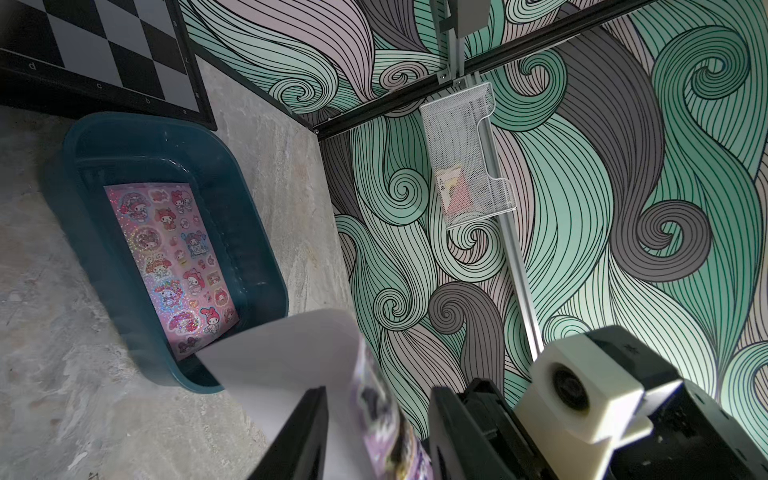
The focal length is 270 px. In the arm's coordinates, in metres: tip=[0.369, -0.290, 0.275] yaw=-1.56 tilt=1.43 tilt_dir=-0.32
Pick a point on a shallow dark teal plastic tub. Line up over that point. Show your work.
Shallow dark teal plastic tub: pixel (118, 147)
Spot straight below the gripper: (6, 448)
Offset right in the picture ~ -0.079 m (measured parallel to the ground, though from here the point appears right of the landing spot)
Offset up in the picture ~ 0.214 m
Picture right, in the arm's axes = (cos(yaw), sin(yaw)) = (cos(-1.56), sin(-1.56)) = (0.011, -1.000)
Picture up, in the arm's axes = (-sin(yaw), cos(yaw)) = (1.000, 0.011)
Move = offset right * picture right + offset up * picture up = -0.079 * (0.011, -1.000) + 0.214 * (1.000, 0.011) = (0.213, 0.081) m
Target = tip + move = (0.369, -0.290) + (0.213, 0.081) = (0.582, -0.209) m
Distance to move = sqrt(0.213**2 + 0.081**2) = 0.228 m
Lined up already (within 0.02 m)? 0.228 >= 0.02, so no
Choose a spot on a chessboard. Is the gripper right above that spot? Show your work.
Chessboard: pixel (108, 52)
Spot straight below the gripper: (6, 448)
Offset right in the picture ~ -0.134 m (measured parallel to the ground, though from here the point appears right of the landing spot)
Offset up in the picture ~ 0.264 m
Picture right, in the arm's axes = (cos(yaw), sin(yaw)) = (cos(-1.56), sin(-1.56)) = (0.011, -1.000)
Picture up, in the arm's axes = (-sin(yaw), cos(yaw)) = (1.000, 0.011)
Move = offset right * picture right + offset up * picture up = -0.134 * (0.011, -1.000) + 0.264 * (1.000, 0.011) = (0.263, 0.137) m
Target = tip + move = (0.369, -0.290) + (0.263, 0.137) = (0.632, -0.153) m
Distance to move = sqrt(0.263**2 + 0.137**2) = 0.297 m
Lined up (within 0.02 m)? 0.297 >= 0.02, so no
